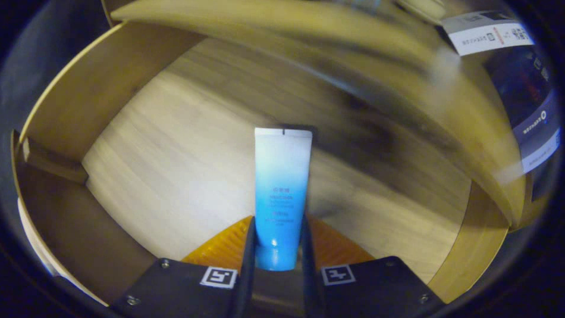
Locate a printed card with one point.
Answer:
(486,34)

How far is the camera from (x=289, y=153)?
0.12 m

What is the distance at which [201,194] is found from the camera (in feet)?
0.49

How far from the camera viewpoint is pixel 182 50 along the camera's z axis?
0.18 meters

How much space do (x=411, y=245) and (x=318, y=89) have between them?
21.3 cm

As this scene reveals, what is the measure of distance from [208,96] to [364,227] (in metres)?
0.20

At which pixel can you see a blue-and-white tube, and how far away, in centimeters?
(279,192), 12.6 centimeters

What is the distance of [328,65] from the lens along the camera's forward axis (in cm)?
7.3

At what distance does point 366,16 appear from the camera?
0.10 m

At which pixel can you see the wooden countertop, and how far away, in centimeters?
[275, 12], 8.3 centimeters

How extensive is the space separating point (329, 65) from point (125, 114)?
21.7 centimetres

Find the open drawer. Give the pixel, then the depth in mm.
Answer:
(179, 138), 161 mm

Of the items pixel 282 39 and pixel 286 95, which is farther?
pixel 286 95

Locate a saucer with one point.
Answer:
(421, 0)

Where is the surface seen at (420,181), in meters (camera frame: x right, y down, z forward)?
(0.145, 0.031, 0.167)

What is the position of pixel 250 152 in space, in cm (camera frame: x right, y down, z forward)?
(-2.7, -0.6, 16.4)

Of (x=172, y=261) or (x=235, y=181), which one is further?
(x=235, y=181)

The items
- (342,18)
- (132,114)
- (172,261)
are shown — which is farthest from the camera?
(132,114)

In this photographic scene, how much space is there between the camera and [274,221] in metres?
0.12

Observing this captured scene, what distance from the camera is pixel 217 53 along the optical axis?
0.19m

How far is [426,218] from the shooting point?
159 millimetres

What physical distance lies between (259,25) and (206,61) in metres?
0.15
